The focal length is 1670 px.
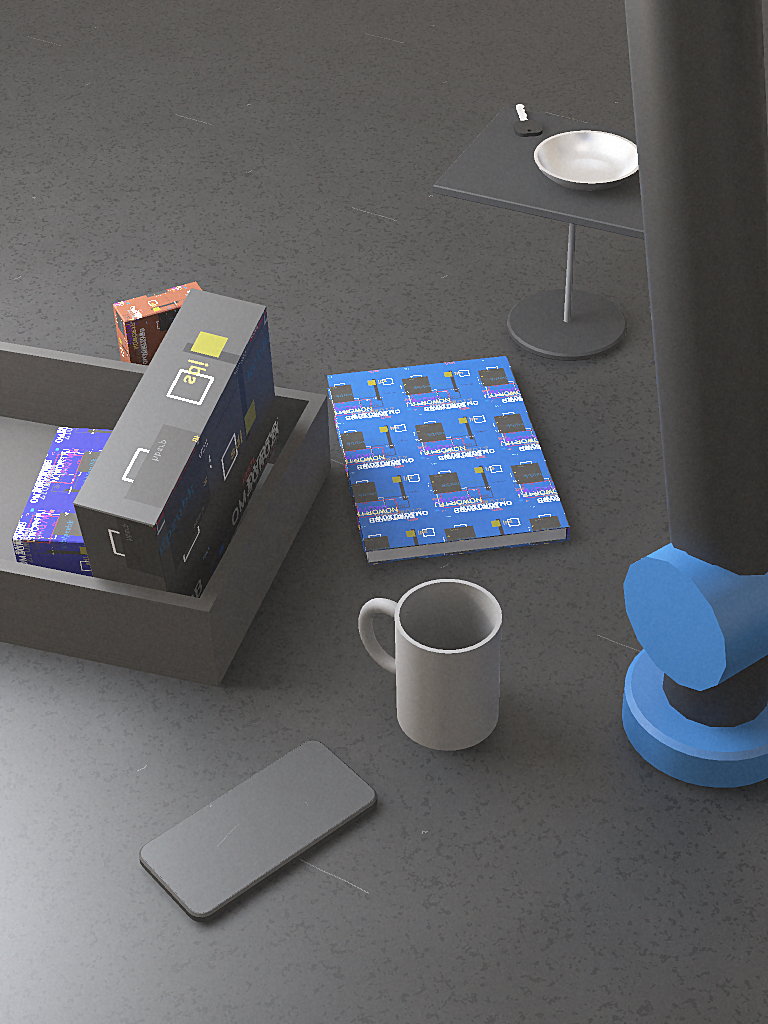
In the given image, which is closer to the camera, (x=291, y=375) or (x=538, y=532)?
(x=538, y=532)

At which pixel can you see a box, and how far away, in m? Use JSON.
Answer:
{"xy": [184, 451], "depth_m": 1.139}

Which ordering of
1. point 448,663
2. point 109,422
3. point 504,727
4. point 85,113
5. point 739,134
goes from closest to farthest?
point 739,134 < point 448,663 < point 504,727 < point 109,422 < point 85,113

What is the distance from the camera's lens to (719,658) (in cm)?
103.2

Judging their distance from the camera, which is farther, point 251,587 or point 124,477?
point 251,587

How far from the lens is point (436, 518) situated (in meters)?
1.313

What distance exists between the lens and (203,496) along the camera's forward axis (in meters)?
1.189

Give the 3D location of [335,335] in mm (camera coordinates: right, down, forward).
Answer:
(-45, -162, 1535)

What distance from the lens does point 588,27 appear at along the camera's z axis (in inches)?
79.77

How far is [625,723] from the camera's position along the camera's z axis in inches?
45.27

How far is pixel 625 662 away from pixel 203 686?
30.5cm

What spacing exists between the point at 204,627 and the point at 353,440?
0.939 feet

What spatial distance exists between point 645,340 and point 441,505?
312 millimetres

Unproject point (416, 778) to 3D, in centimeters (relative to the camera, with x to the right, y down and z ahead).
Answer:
(2.2, 18.0, 113.0)

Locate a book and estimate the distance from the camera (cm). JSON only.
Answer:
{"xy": [443, 461], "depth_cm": 136.7}

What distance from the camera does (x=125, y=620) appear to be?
1182 mm

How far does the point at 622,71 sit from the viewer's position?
6.344 ft

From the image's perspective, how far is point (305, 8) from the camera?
208.5 cm

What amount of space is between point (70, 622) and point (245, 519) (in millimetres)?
146
